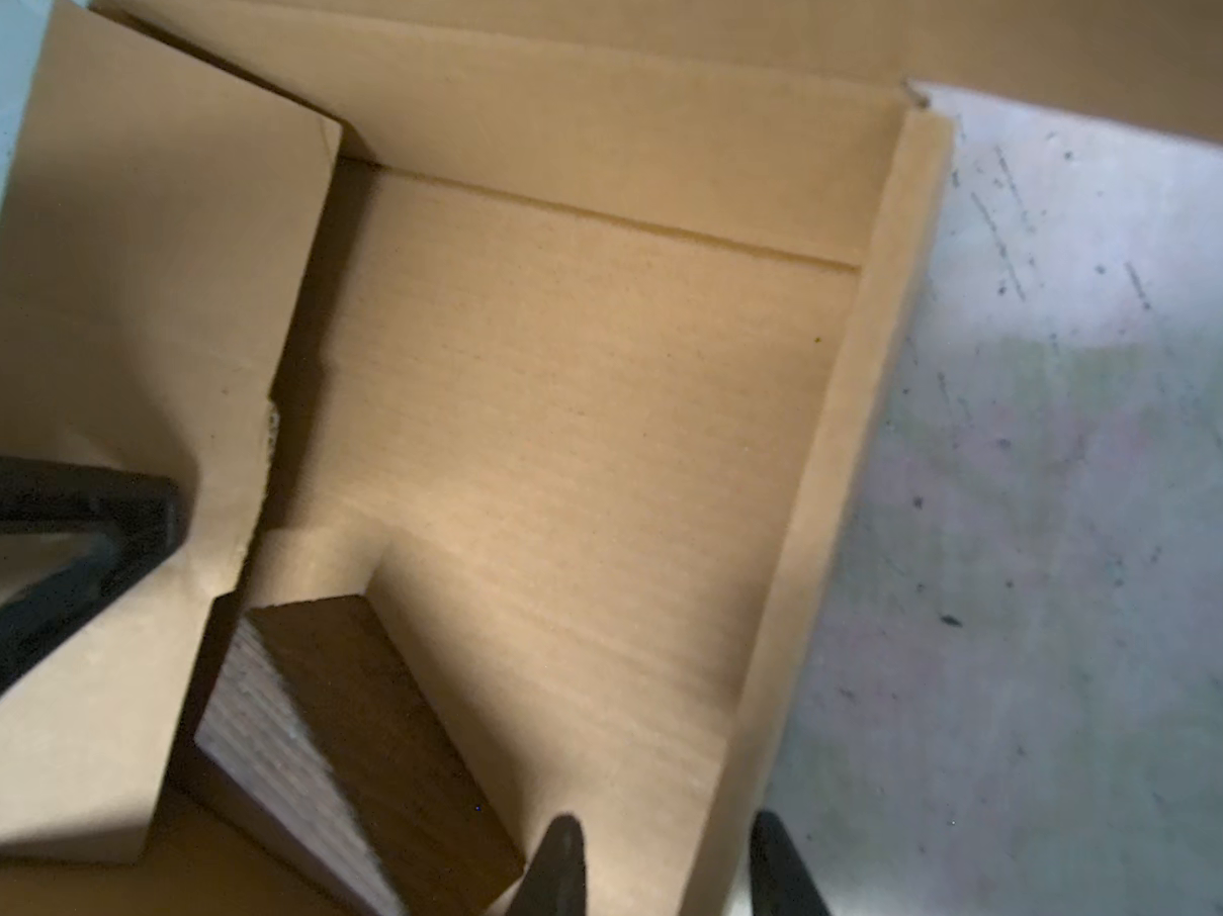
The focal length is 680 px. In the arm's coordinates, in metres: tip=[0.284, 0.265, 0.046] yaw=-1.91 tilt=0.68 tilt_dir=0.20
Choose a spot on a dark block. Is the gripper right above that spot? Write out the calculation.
Dark block: pixel (352, 727)
Going straight down, the gripper lands at: (714, 778)
Error right in the image ≈ -0.062 m
Error up in the image ≈ 0.007 m
Image right, in the arm's axes = (cos(yaw), sin(yaw)) = (cos(-1.91), sin(-1.91)) = (-0.333, -0.943)
Image up, in the arm's axes = (-sin(yaw), cos(yaw)) = (0.943, -0.333)
Move = error right * image right + error up * image up = -0.062 * (-0.333, -0.943) + 0.007 * (0.943, -0.333) = (0.027, 0.056) m
New position = tip + move = (0.284, 0.265) + (0.027, 0.056) = (0.311, 0.321) m
Length of the move = sqrt(0.027^2 + 0.056^2) = 0.062 m
Lined up (within 0.02 m)? 0.062 >= 0.02, so no
